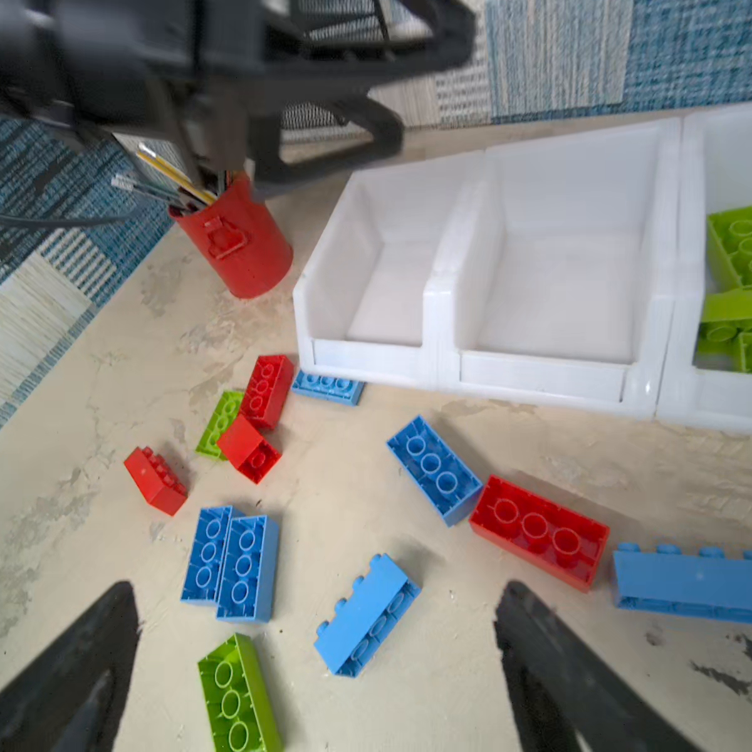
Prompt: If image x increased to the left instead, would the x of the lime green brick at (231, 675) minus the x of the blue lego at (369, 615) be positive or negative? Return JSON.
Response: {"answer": "positive"}

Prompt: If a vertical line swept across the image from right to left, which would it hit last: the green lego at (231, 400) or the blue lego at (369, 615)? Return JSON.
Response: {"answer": "the green lego"}

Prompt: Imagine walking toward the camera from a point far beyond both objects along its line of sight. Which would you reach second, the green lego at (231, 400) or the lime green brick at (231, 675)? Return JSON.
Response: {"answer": "the lime green brick"}

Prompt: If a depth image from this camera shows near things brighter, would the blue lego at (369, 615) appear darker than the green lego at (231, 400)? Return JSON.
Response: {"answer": "no"}

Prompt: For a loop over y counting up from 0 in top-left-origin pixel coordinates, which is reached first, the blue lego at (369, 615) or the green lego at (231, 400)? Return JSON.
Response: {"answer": "the green lego"}

